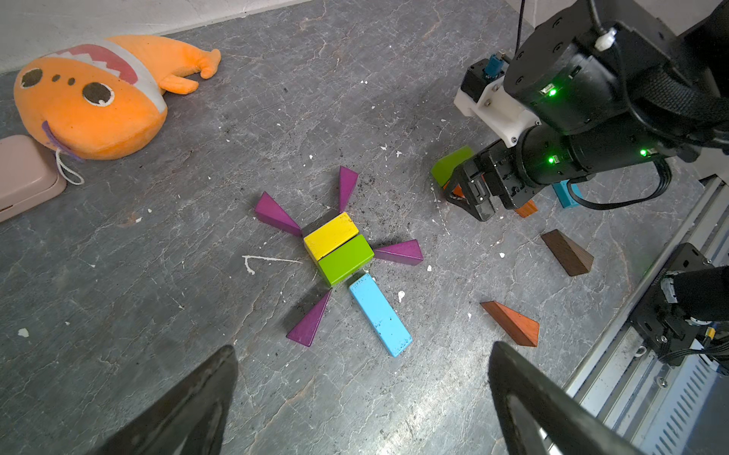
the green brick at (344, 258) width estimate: 3.1 cm.
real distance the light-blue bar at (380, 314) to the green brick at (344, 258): 7.1 cm.
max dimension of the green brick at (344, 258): 6.1 cm.
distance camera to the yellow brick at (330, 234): 29.5 cm.
